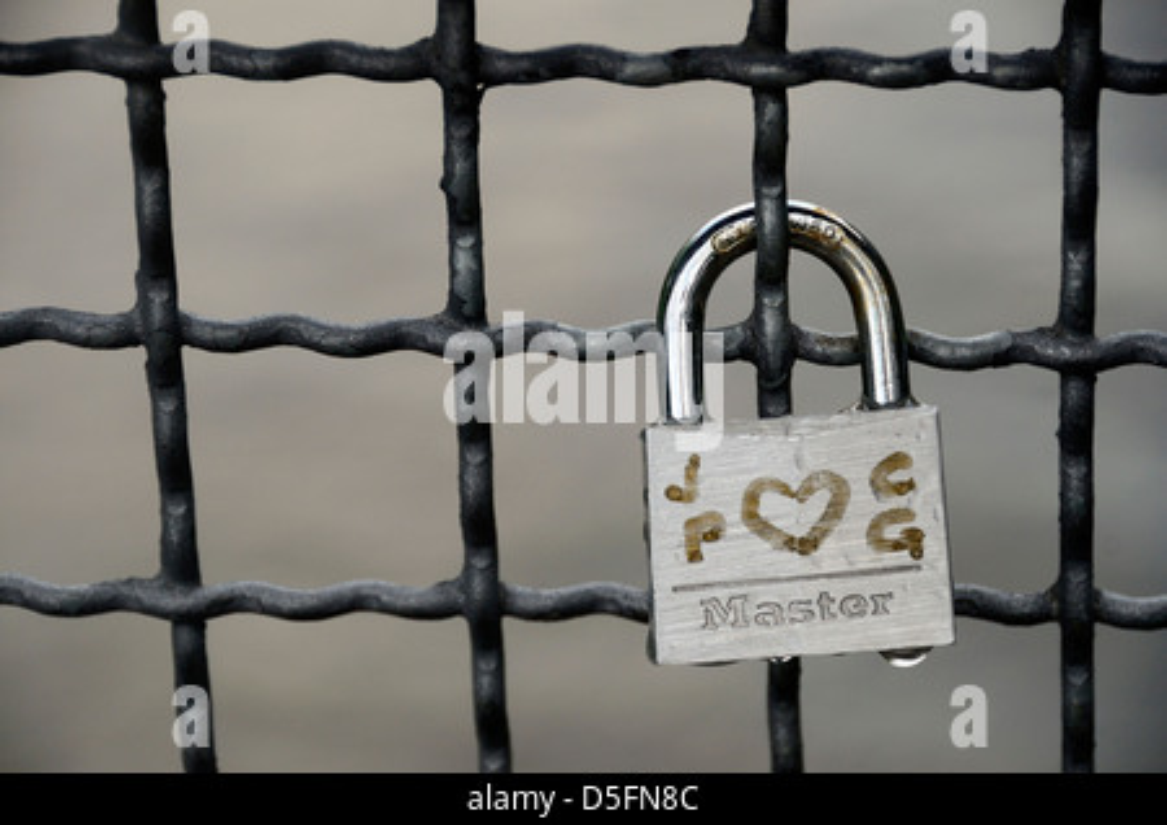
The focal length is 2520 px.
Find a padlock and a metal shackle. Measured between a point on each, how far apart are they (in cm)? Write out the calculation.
Padlock: at (794, 483), depth ≈ 37.1 cm
Metal shackle: at (802, 237), depth ≈ 39.1 cm
Offset across the image ≈ 3.8 cm
Depth offset = 39.1 − 37.1 = 2.0 cm
Total distance = √(offset across the image² + depth offset²) = √(3.8² + 2.0²) = 4.3 cm
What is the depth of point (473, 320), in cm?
41.0
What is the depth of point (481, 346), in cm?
40.8
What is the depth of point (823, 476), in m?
0.372
